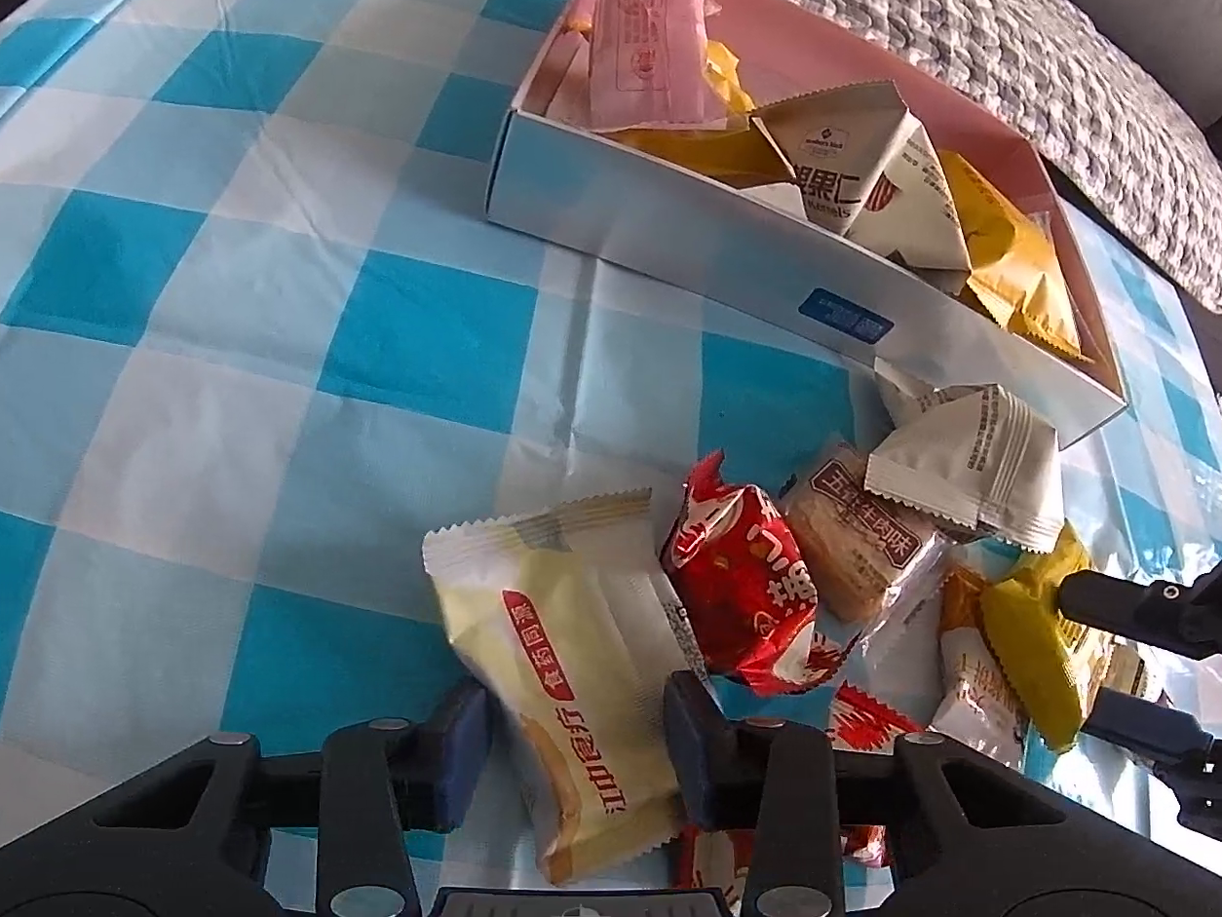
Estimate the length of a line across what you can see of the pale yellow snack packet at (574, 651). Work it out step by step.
True span ≈ 7.3 cm
Edge pixels: (533, 515), (635, 854)
Span in the image = √((635 − 533)² + (854 − 515)²) = 354 px
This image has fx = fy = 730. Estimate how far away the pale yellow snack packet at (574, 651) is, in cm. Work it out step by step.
Depth = focal length × true span / span in the image = 730 × 7.3 / 354 = 15.1 cm
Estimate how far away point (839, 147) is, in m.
0.201
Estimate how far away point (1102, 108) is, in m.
0.388
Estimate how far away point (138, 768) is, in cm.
13.4
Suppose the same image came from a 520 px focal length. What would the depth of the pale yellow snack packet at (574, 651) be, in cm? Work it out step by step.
Depth = focal length × true span / span in the image = 520 × 7.3 / 354 = 10.7 cm
